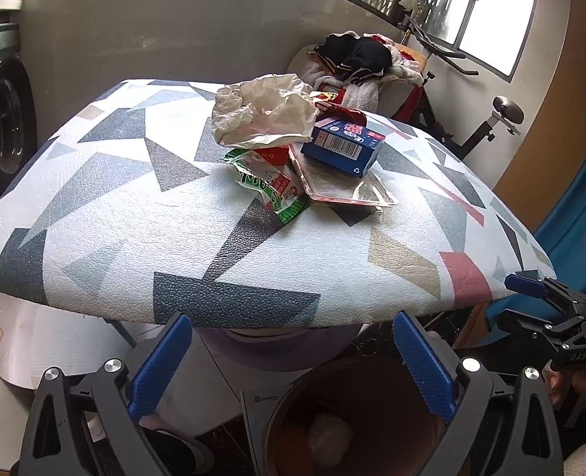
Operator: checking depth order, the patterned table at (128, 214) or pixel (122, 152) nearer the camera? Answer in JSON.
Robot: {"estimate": "patterned table at (128, 214)"}
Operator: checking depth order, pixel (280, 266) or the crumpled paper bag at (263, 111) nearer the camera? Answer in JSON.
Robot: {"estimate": "pixel (280, 266)"}
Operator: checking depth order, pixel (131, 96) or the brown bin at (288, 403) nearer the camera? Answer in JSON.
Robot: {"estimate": "brown bin at (288, 403)"}
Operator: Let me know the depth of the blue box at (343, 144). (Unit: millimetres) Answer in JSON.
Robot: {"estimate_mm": 259}
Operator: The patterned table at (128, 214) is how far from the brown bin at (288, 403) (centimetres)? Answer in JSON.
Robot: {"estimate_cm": 26.1}
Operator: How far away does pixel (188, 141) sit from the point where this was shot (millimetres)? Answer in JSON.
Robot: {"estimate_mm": 287}
